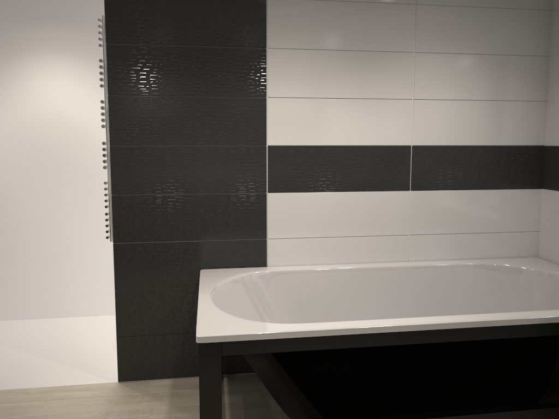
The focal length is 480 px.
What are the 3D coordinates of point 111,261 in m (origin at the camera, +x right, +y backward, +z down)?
(-1.38, -3.96, 0.55)

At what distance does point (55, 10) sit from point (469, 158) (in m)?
3.21

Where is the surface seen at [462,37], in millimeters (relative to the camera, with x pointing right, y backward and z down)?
(1117, -2952, -954)

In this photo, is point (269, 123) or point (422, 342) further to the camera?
point (269, 123)

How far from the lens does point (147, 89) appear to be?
2722 mm

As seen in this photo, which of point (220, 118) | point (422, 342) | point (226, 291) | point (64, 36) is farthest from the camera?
point (64, 36)

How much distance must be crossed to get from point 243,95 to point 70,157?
180 cm

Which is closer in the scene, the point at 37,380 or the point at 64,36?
the point at 37,380

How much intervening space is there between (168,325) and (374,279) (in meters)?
1.26

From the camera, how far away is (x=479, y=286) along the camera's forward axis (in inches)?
119

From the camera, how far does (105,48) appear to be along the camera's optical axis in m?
2.73

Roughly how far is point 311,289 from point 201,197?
850mm

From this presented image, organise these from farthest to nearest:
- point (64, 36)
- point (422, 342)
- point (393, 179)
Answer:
point (64, 36) → point (393, 179) → point (422, 342)

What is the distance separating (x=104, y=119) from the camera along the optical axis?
2761 millimetres

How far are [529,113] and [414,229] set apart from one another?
1045mm

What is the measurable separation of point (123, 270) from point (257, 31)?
158cm

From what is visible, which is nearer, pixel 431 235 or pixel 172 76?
pixel 172 76

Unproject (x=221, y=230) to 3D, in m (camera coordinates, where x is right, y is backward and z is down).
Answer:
(-0.34, -2.87, 0.22)

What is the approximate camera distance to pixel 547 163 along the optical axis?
3.08 metres

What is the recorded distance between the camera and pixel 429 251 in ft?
10.1

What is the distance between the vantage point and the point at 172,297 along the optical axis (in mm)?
2866

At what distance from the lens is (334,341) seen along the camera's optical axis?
198cm

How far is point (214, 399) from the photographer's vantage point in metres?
1.93
